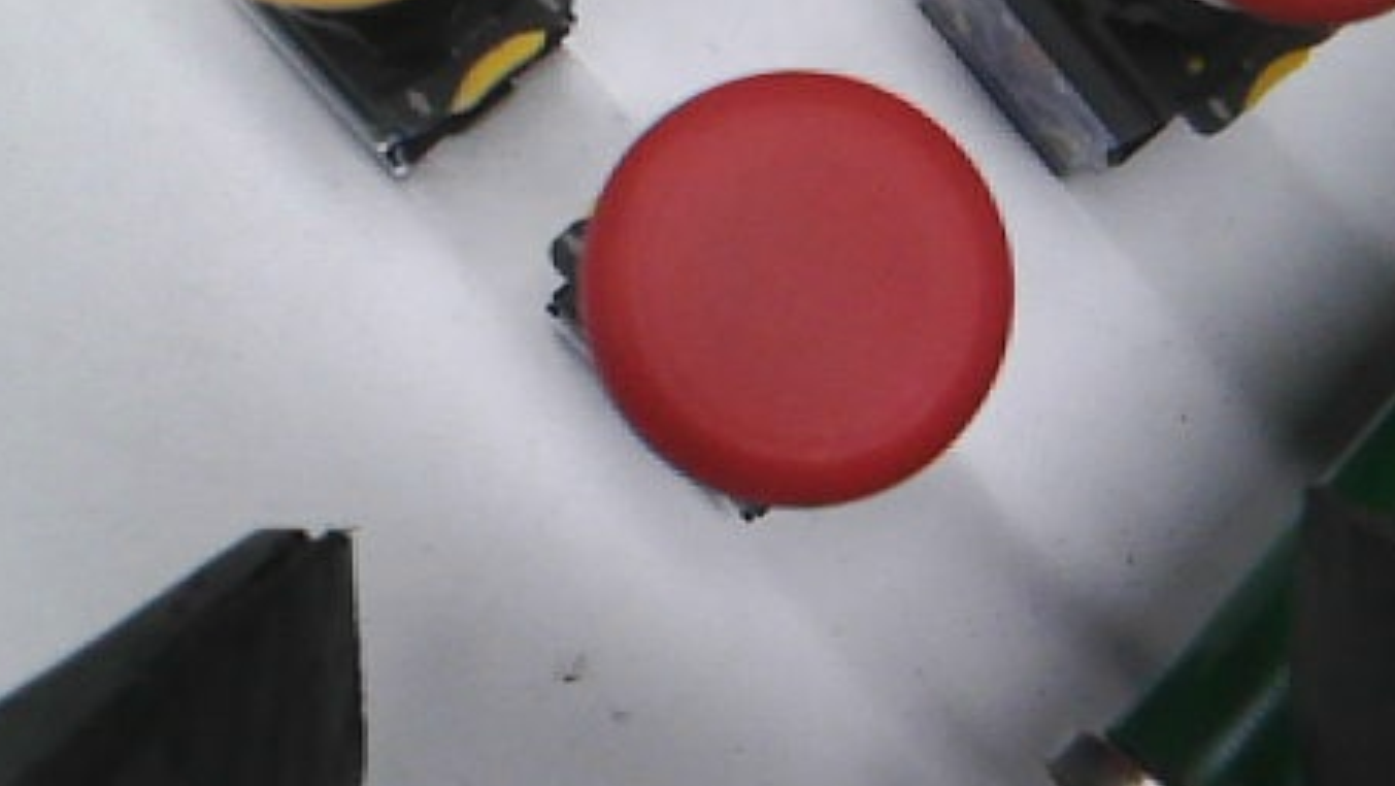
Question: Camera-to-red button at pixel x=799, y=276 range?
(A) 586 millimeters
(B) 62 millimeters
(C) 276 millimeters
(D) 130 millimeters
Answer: D

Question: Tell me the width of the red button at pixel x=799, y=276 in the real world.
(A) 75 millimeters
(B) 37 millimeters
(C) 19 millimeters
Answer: B

